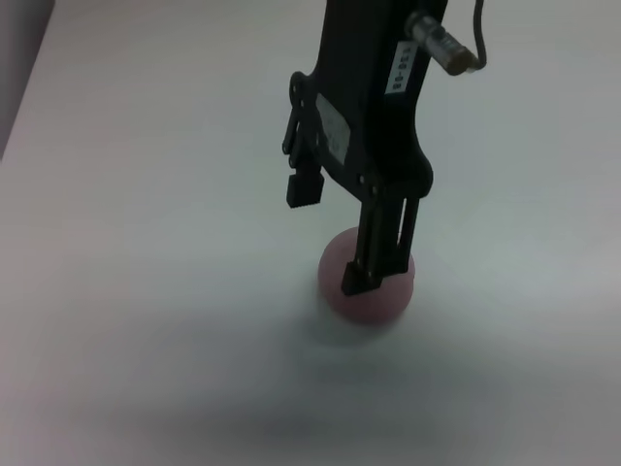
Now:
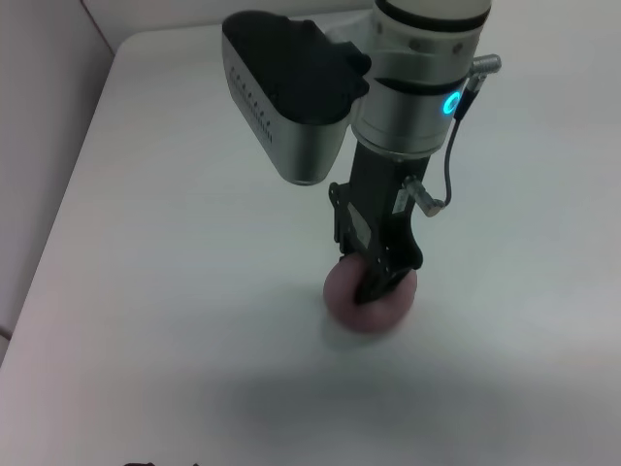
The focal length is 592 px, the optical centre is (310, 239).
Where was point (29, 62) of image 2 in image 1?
out of view
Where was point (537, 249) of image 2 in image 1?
[533, 222]
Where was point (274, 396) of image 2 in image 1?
[240, 391]
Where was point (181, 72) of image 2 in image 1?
[129, 16]
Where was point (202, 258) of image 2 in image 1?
[157, 235]
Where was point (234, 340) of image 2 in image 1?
[195, 328]
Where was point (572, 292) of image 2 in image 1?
[573, 271]
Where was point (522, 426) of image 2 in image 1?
[514, 422]
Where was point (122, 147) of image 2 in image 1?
[63, 105]
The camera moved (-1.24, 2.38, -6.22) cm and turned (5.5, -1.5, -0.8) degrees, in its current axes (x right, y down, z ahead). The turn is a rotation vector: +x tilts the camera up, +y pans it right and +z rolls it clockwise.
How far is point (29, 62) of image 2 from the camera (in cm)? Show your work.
Match in image 1: out of view, so can't triangulate
Depth by eye ≈ 63.6 cm
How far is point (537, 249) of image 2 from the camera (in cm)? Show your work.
Match in image 1: (533, 222)
Lens distortion: small
With the camera's turn undone = (533, 222) rotated by (-5.5, 1.5, 0.8) degrees = (551, 282)
Shift in y = 282 - 249 = 33 px
Pixels from centre = 282 - 239 = 43 px
Depth = (focal length * move down - pixels from centre * move ahead) / shift = (592 * 2.38 - 43 * (-6.22)) / 33 = (1408.96 - (-267.46)) / 33 = 1676.42 / 33 = 50.8 cm
